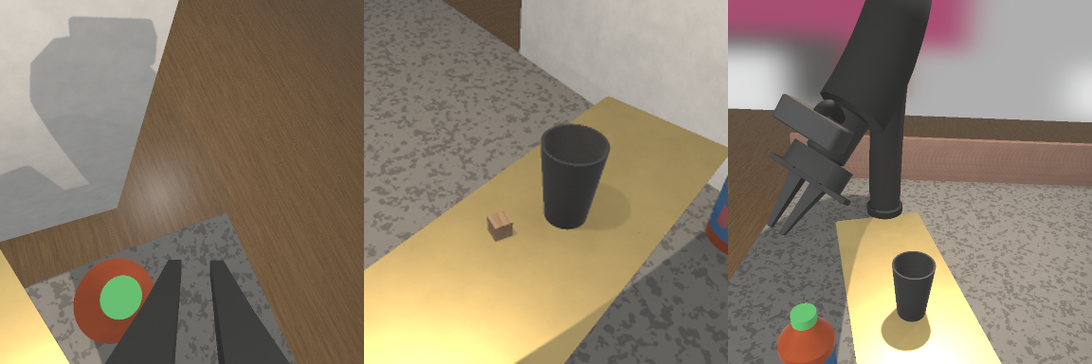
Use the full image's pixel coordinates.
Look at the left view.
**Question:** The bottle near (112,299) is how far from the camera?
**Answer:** 0.19 m

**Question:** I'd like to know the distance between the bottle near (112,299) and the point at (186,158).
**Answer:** 1.35 m

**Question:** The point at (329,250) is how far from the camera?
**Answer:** 1.57 m

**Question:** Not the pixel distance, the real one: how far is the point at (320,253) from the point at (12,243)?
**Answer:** 1.60 m

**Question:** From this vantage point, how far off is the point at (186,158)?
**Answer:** 1.52 m

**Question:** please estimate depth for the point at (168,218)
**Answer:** 1.34 m

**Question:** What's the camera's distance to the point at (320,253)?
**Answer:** 1.54 m

